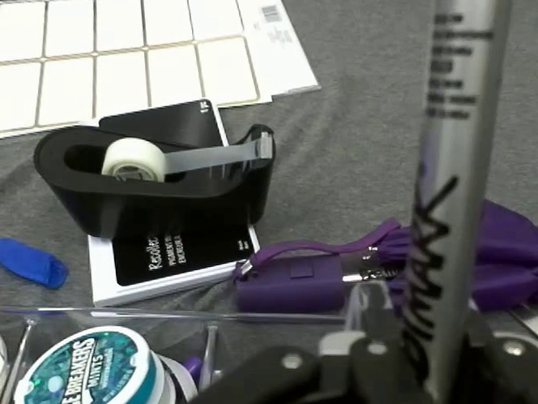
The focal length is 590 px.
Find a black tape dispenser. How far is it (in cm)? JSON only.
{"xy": [137, 191], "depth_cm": 40.1}
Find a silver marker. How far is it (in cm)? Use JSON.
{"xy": [465, 43], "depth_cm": 11.0}
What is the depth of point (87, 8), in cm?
65.8
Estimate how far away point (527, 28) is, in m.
0.644
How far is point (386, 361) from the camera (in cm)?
12.2
